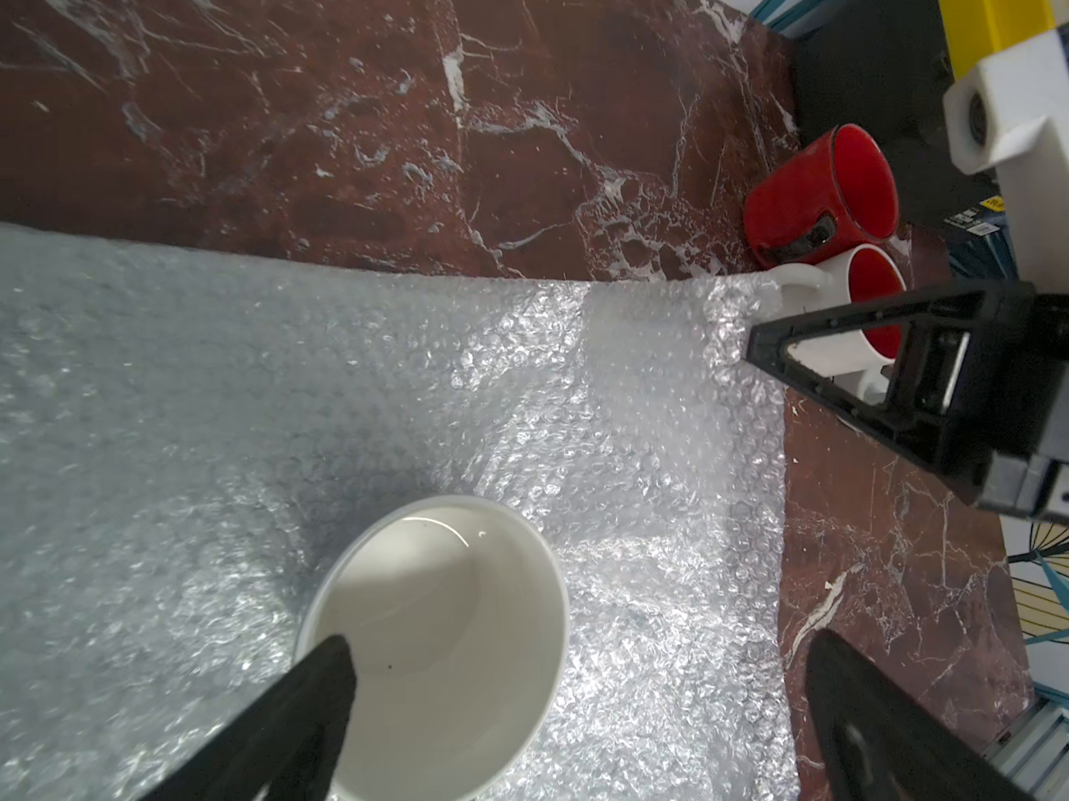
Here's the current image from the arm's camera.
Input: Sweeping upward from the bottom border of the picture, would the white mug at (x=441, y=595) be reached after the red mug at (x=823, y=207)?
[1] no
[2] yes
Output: 1
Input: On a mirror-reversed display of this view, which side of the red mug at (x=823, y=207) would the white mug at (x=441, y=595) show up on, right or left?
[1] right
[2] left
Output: 1
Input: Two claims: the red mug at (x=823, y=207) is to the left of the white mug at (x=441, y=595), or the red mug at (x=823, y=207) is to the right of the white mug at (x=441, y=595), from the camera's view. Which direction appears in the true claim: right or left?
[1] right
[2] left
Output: 1
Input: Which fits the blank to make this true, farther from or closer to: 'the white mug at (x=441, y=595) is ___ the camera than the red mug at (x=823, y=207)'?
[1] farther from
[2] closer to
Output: 2
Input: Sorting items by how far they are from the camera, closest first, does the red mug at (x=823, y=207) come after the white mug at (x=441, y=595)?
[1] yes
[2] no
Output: 1
